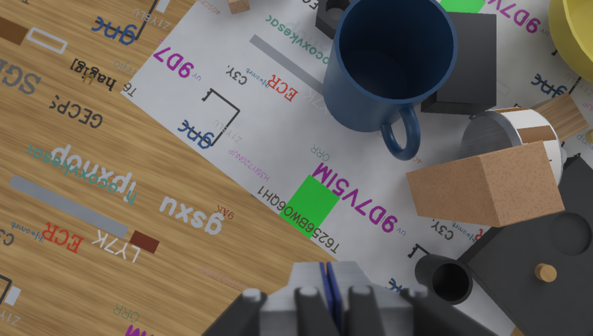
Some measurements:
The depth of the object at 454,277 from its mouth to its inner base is 28 mm.
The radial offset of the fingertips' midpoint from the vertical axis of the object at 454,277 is 125 mm.
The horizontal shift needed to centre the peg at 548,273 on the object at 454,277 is 92 mm.
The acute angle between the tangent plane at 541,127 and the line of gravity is 65°.
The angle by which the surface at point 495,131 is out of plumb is 0°.
